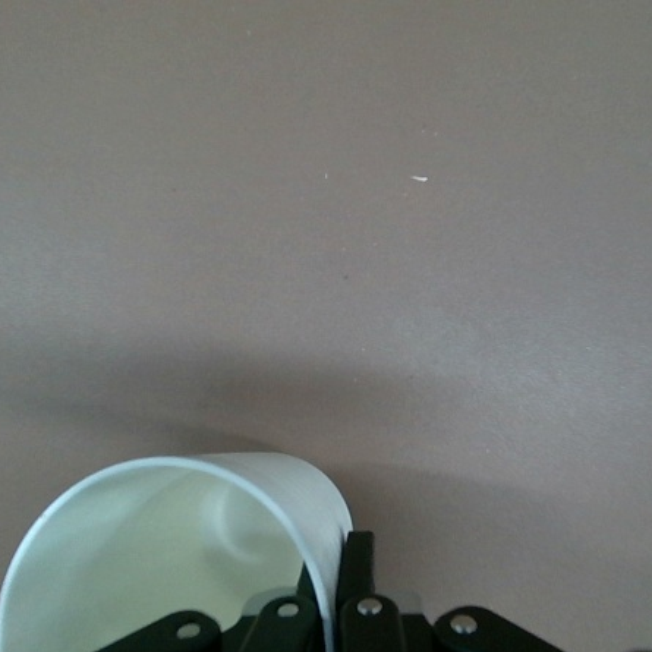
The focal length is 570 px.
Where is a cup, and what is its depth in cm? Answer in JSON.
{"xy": [156, 538], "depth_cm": 17.5}
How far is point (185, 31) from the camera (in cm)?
24.4
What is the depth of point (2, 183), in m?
0.24
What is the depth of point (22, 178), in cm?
24.3
